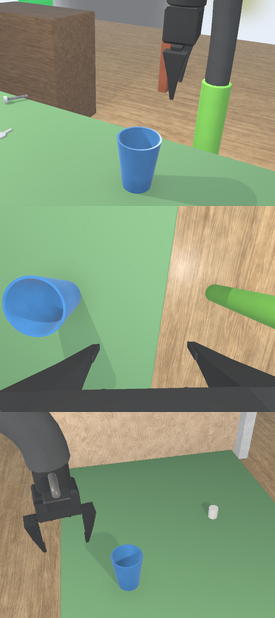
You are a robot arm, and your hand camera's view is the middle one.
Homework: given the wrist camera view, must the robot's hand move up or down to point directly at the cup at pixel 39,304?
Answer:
Up
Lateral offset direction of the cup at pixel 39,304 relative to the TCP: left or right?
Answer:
Left
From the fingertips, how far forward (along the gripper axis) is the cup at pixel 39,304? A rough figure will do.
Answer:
4 in
